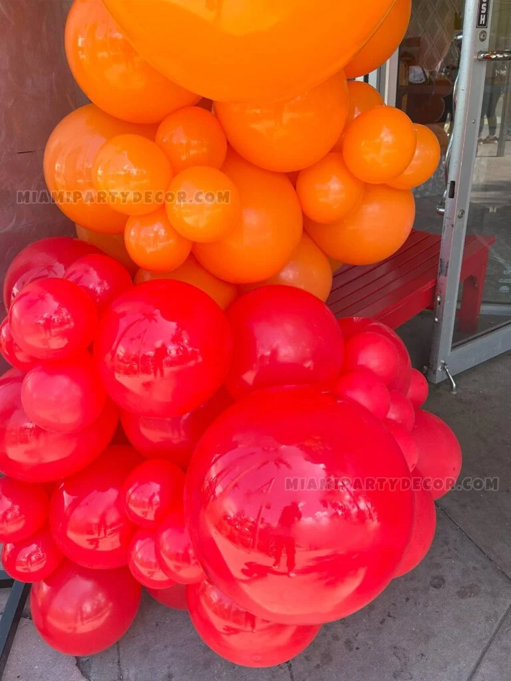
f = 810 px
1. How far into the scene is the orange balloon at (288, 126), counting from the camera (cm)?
143.2
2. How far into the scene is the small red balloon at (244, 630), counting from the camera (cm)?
155.2
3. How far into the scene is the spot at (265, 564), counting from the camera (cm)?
126.0
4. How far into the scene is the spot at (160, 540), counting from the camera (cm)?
146.1
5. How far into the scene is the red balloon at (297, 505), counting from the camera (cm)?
124.9
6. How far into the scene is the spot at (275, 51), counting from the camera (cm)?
121.4
